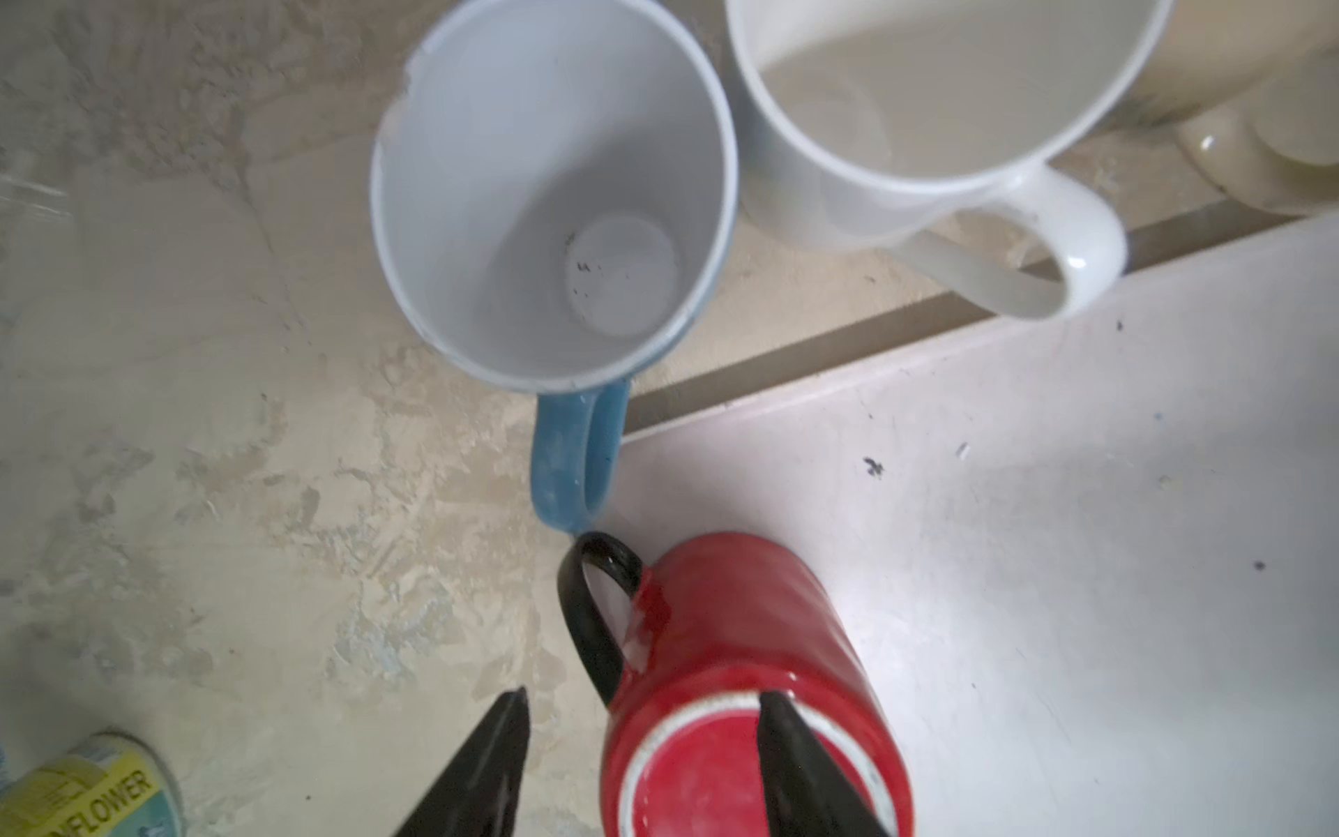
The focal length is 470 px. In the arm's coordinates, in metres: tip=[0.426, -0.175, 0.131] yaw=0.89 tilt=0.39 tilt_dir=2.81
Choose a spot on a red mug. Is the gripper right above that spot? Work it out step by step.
Red mug: at (736, 632)
Spot straight below the gripper: (681, 506)
Offset right in the picture ≈ 0.020 m
Offset up in the picture ≈ -0.015 m
Picture right, in the arm's axes = (cos(yaw), sin(yaw)) = (cos(0.89), sin(0.89)) = (0.629, 0.777)
Picture up, in the arm's axes = (-sin(yaw), cos(yaw)) = (-0.777, 0.629)
Move = offset right × picture right + offset up × picture up = 0.020 × (0.629, 0.777) + (-0.015) × (-0.777, 0.629) = (0.024, 0.006) m
Goal = tip + move = (0.426, -0.175) + (0.024, 0.006) = (0.450, -0.169) m
Length of the move = √(0.024² + 0.006²) = 0.025 m
Lined up (within 0.02 m)? 0.025 ≥ 0.02, so no
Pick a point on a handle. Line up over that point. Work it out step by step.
Handle: at (597, 550)
Spot straight below the gripper: (681, 506)
Offset right in the picture ≈ -0.034 m
Offset up in the picture ≈ -0.016 m
Picture right, in the arm's axes = (cos(yaw), sin(yaw)) = (cos(0.89), sin(0.89)) = (0.629, 0.777)
Picture up, in the arm's axes = (-sin(yaw), cos(yaw)) = (-0.777, 0.629)
Move = offset right × picture right + offset up × picture up = -0.034 × (0.629, 0.777) + (-0.016) × (-0.777, 0.629) = (-0.009, -0.036) m
Goal = tip + move = (0.426, -0.175) + (-0.009, -0.036) = (0.417, -0.211) m
Length of the move = √((-0.009)² + (-0.036)²) = 0.037 m
Lined up to begin with (within 0.02 m)? 0.037 ≥ 0.02, so no
